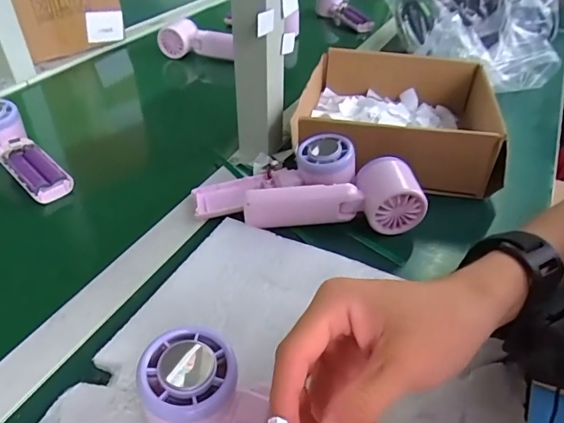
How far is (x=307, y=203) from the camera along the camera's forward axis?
1.382ft

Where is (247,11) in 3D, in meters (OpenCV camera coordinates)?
(-0.032, -0.188, 0.428)

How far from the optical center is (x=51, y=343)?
33.7 cm

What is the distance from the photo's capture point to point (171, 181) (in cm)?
100.6

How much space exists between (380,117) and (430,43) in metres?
0.19

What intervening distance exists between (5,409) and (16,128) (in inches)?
13.32

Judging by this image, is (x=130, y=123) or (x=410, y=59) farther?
(x=130, y=123)

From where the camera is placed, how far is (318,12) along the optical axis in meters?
0.98

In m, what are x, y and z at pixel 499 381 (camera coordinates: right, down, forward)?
(0.146, 0.114, 0.306)

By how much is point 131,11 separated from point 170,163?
81.0 cm

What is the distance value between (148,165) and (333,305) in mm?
835

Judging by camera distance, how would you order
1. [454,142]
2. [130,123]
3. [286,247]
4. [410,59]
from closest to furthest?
[286,247], [454,142], [410,59], [130,123]

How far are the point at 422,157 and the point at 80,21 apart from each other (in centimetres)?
63.2

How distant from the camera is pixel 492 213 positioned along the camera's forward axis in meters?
0.47

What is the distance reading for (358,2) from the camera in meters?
1.28

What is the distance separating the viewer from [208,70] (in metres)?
0.79

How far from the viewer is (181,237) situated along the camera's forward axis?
1.403 feet

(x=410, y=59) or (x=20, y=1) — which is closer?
(x=410, y=59)

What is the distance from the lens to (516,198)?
0.49 meters

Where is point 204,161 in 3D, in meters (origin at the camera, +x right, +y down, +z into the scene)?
(-0.165, -0.105, 0.961)

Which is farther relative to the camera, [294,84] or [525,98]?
[294,84]

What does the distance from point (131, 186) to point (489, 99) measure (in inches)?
28.74

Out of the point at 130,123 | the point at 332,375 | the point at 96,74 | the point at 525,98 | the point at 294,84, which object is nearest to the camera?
the point at 332,375
